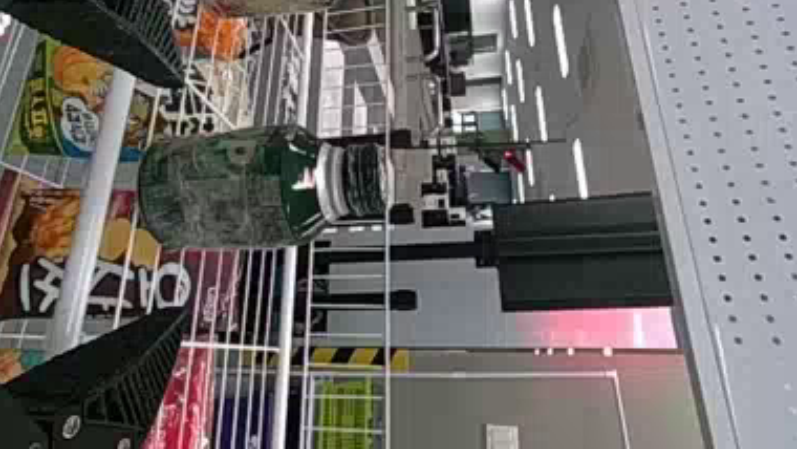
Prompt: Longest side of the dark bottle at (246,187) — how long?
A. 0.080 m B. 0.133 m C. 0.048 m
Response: B. 0.133 m

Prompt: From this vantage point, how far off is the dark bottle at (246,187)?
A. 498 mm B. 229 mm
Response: B. 229 mm

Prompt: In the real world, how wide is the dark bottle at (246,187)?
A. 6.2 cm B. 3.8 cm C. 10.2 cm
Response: A. 6.2 cm

